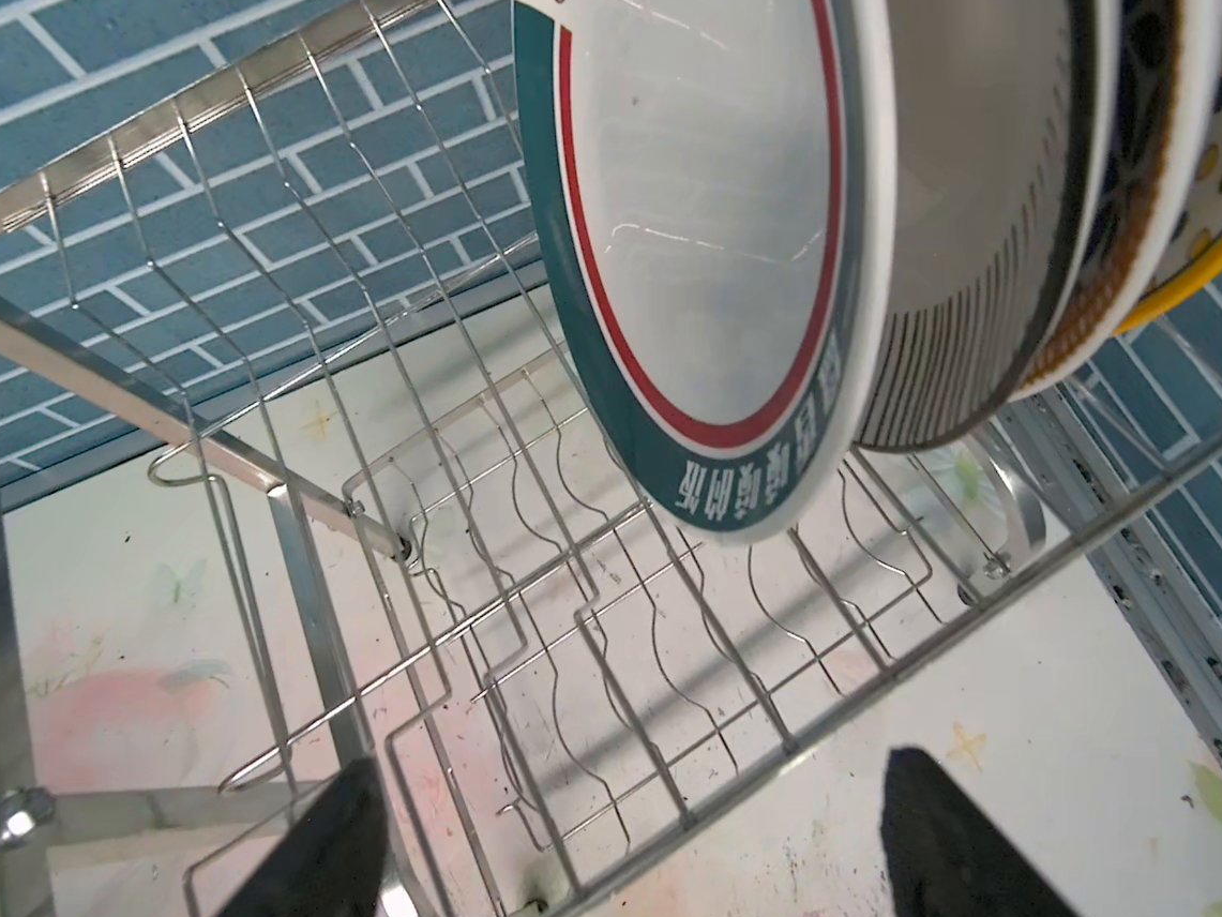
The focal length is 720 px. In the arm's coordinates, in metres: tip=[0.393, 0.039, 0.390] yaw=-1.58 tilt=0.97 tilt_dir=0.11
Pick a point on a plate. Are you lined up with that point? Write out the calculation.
Plate: at (646, 148)
Where the gripper would land if lowered vertically: (727, 790)
Error right in the picture ≈ -0.001 m
Error up in the picture ≈ 0.151 m
Picture right, in the arm's axes = (cos(yaw), sin(yaw)) = (cos(-1.58), sin(-1.58)) = (-0.009, -1.000)
Picture up, in the arm's axes = (-sin(yaw), cos(yaw)) = (1.000, -0.009)
Move = error right · picture right + error up · picture up = -0.001 · (-0.009, -1.000) + 0.151 · (1.000, -0.009) = (0.151, 0.000) m
Target = tip + move = (0.393, 0.039) + (0.151, 0.000) = (0.544, 0.039) m
Distance to move = √(0.151² + 0.000²) = 0.151 m
Lined up (within 0.02 m)? 0.151 ≥ 0.02, so no
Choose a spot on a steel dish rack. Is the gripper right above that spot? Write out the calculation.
Steel dish rack: at (468, 684)
Where the gripper would land if lowered vertically: (727, 790)
Error right in the picture ≈ -0.165 m
Error up in the picture ≈ 0.055 m
Picture right, in the arm's axes = (cos(yaw), sin(yaw)) = (cos(-1.58), sin(-1.58)) = (-0.009, -1.000)
Picture up, in the arm's axes = (-sin(yaw), cos(yaw)) = (1.000, -0.009)
Move = error right · picture right + error up · picture up = -0.165 · (-0.009, -1.000) + 0.055 · (1.000, -0.009) = (0.056, 0.165) m
Target = tip + move = (0.393, 0.039) + (0.056, 0.165) = (0.449, 0.204) m
Distance to move = √(0.056² + 0.165²) = 0.174 m
Lined up (within 0.02 m)? 0.174 ≥ 0.02, so no
